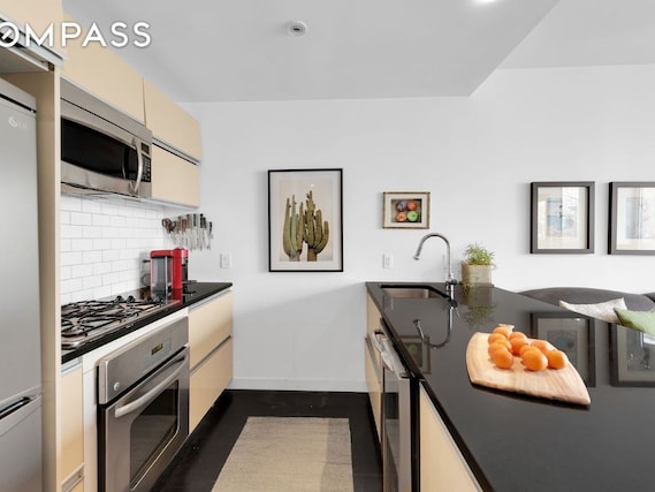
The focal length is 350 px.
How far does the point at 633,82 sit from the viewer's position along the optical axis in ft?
9.27

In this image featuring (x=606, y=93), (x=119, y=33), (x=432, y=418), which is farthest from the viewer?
(x=606, y=93)

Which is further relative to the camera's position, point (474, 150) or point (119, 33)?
point (474, 150)

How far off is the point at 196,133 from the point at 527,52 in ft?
8.23

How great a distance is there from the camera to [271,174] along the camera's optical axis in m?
2.85

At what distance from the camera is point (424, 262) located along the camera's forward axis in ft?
9.46

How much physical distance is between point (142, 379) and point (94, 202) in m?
1.13

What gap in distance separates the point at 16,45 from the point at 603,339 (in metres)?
2.14

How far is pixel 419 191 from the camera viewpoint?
2857 millimetres

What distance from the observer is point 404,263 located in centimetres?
288

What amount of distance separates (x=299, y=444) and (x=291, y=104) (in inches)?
97.9

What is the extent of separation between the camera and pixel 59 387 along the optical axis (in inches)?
42.4

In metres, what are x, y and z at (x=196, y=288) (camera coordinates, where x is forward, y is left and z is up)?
(2.51, 0.96, -0.31)

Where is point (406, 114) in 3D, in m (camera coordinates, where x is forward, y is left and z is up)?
(2.86, -0.63, 1.06)

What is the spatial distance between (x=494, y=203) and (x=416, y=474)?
2281 millimetres

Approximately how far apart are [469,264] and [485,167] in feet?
2.59

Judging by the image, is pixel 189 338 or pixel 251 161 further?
pixel 251 161

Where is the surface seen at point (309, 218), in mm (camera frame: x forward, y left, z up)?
(2861, 155, 226)

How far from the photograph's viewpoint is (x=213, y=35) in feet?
6.34

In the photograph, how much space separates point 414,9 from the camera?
5.75 ft

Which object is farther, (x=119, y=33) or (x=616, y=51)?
(x=616, y=51)

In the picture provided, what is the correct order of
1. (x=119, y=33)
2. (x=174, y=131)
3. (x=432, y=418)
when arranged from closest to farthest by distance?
(x=432, y=418) → (x=119, y=33) → (x=174, y=131)

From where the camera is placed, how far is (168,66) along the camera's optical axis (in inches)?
89.8
